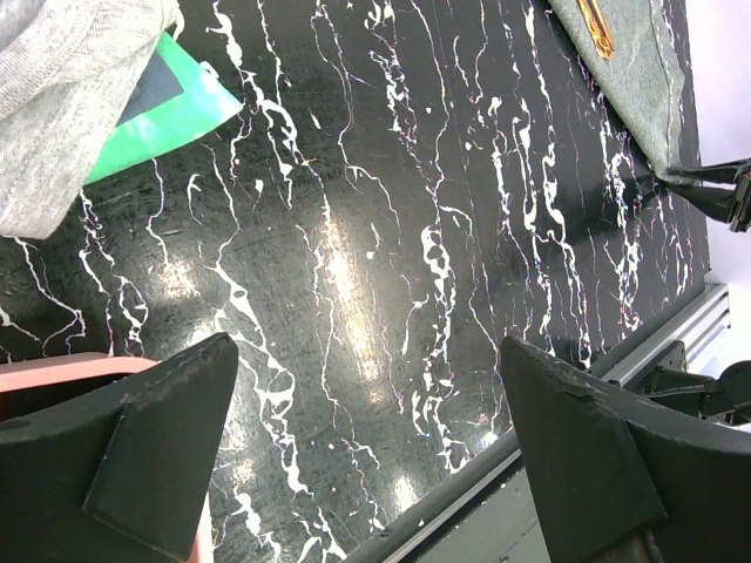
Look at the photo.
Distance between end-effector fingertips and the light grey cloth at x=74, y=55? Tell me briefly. Looks like 0.156 m.
